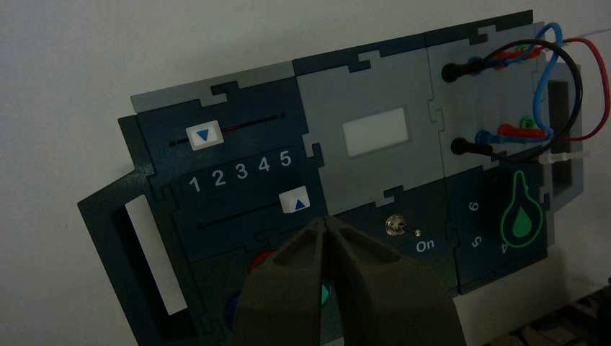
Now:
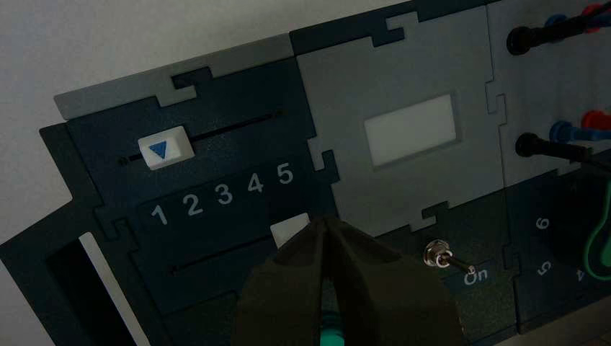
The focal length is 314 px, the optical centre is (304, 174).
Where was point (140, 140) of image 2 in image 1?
[187, 129]
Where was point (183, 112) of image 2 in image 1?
[217, 111]
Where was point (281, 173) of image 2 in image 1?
[282, 158]
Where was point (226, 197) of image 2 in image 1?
[243, 174]
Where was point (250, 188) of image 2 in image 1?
[260, 168]
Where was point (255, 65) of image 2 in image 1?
[268, 81]
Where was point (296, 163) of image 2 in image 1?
[293, 151]
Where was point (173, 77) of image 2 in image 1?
[212, 87]
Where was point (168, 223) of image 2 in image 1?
[200, 190]
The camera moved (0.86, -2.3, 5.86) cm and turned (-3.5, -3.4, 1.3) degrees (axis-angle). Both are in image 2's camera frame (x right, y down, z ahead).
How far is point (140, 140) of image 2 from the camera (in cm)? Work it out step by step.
In image 1: (187, 129)
Lens distortion: small
With the camera's turn undone = (187, 129) rotated by (3.5, 3.4, -1.3) degrees = (206, 113)
Disparity in x = 206 - 140 = 66 px
Pixels from centre = 206 - 304 = -98 px
Depth = (focal length * move right - pixels from centre * move ahead) / disparity = (314 * 0.86 - (-98) * 5.86) / 66 = (270.04 - (-574.28)) / 66 = 844.32 / 66 = 12.8 cm
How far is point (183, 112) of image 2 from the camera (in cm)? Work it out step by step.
In image 1: (217, 111)
Lens distortion: small
With the camera's turn undone = (217, 111) rotated by (3.5, 3.4, -1.3) degrees = (234, 94)
Disparity in x = 234 - 183 = 51 px
Pixels from centre = 234 - 304 = -70 px
Depth = (focal length * move right - pixels from centre * move ahead) / disparity = (314 * 0.86 - (-70) * 5.86) / 51 = (270.04 - (-410.2)) / 51 = 680.24 / 51 = 13.3 cm
